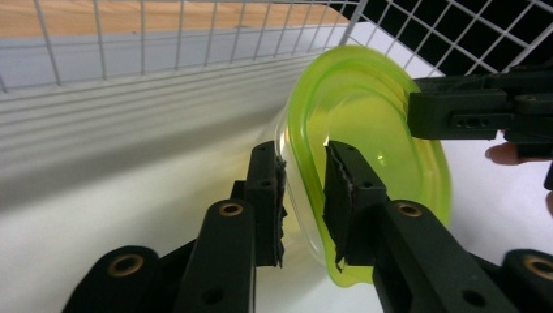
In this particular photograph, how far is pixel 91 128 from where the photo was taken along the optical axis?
0.163 m

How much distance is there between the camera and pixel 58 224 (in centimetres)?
12.7

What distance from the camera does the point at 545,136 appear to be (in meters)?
0.126

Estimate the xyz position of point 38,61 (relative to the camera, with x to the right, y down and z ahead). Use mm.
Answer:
(-153, -61, 181)

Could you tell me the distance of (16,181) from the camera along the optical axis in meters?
0.132

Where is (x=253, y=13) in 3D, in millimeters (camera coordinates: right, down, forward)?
(-31, -190, 374)

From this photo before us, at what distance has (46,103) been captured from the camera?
163mm

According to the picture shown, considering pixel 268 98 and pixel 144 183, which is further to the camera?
pixel 268 98

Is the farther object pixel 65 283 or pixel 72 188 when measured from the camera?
pixel 72 188

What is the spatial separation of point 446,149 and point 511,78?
16.8 centimetres

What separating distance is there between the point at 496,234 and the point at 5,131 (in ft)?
1.171

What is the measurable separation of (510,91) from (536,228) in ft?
0.634

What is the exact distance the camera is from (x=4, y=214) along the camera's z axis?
123 mm

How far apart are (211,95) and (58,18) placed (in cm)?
16.9

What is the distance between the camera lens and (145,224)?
140 millimetres

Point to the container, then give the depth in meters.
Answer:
(364, 131), 0.150 meters

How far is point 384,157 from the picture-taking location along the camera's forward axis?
0.158 m

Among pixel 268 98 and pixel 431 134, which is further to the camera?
pixel 268 98
